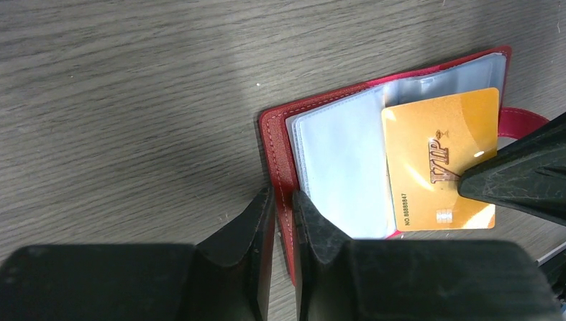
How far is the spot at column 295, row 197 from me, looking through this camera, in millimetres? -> 132mm
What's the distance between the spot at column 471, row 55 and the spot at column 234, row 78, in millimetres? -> 137mm
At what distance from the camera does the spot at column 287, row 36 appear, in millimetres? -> 128mm
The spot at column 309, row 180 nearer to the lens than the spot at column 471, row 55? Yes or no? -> yes
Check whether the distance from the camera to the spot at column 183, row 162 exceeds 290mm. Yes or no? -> no
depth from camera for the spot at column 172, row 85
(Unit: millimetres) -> 117mm
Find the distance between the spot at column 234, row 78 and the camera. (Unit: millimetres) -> 126mm
